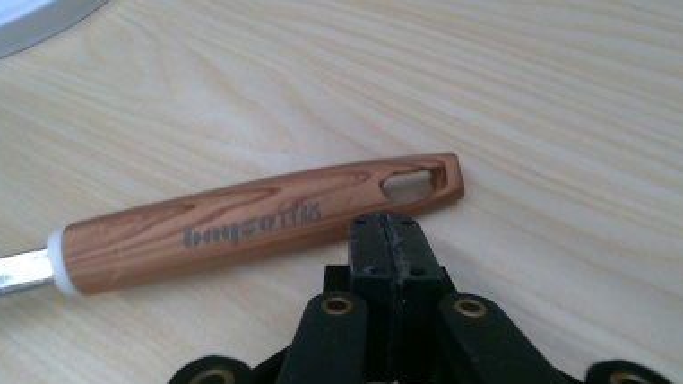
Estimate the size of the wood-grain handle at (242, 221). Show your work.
Actual size ≈ 12.4 cm
Endpoints: (53, 264), (459, 174)
Size in pixels = √((459 − 53)² + (264 − 174)²) = 416 px
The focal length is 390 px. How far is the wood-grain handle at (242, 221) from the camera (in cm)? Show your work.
Distance from the camera = focal length × actual size / size in pixels = 390 × 12.4 / 416 = 11.6 cm
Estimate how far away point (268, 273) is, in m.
0.123
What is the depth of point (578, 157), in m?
0.138
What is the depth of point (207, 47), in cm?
16.4
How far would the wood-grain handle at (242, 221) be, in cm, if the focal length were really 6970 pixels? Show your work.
Distance from the camera = focal length × actual size / size in pixels = 6970 × 12.4 / 416 = 207.8 cm
